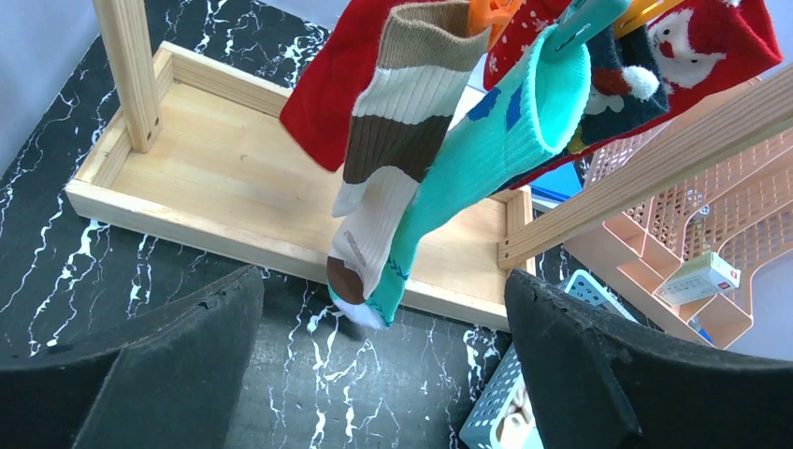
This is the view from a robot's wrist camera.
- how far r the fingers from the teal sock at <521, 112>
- around 10.7 centimeters
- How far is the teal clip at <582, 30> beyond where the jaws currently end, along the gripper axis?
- around 10.2 centimeters
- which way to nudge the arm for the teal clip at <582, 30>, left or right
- right
